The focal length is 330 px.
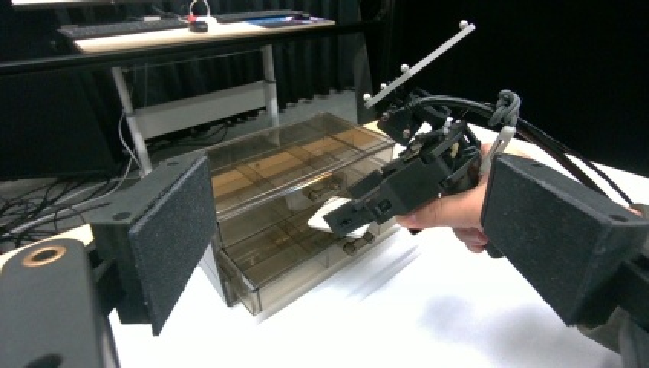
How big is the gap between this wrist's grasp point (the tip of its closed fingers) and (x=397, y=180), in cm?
13.4

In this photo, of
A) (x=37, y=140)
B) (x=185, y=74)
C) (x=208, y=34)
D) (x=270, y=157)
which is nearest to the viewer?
(x=270, y=157)

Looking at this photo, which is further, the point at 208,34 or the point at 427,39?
the point at 427,39

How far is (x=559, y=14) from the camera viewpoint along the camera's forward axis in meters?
0.869

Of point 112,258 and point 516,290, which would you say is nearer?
point 112,258

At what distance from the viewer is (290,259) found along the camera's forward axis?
343 mm

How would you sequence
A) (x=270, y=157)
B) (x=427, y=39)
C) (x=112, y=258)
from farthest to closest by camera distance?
(x=427, y=39) → (x=270, y=157) → (x=112, y=258)

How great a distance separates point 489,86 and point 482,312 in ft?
3.415

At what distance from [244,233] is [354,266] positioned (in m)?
0.134

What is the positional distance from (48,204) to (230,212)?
1829 mm

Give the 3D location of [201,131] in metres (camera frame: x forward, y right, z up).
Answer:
(2.279, -0.846, 0.365)

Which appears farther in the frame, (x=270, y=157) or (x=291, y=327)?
(x=270, y=157)

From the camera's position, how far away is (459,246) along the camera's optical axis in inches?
15.15

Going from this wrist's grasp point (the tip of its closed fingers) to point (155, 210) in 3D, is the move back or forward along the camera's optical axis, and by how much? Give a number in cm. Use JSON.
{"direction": "back", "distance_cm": 3.8}

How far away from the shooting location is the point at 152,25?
4.346 feet

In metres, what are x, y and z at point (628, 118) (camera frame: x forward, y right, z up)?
(0.788, 0.726, 0.156)

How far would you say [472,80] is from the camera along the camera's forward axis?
120.4 cm

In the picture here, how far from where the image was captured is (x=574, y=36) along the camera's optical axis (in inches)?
33.44

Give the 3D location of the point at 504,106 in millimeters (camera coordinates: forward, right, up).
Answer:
(211, 115, 50)

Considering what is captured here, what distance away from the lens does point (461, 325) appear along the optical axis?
296mm

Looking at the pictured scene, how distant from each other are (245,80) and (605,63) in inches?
78.13

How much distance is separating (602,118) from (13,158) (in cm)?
227.9

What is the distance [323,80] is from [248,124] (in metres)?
0.872

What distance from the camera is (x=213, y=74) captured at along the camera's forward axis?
2143 mm

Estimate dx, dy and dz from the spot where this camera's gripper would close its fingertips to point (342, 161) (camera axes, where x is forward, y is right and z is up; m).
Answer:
(0.233, 0.008, 0.025)

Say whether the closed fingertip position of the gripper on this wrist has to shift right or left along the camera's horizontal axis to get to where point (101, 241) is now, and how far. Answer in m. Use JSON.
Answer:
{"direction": "left", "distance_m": 0.056}

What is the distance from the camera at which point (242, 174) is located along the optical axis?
0.380 meters
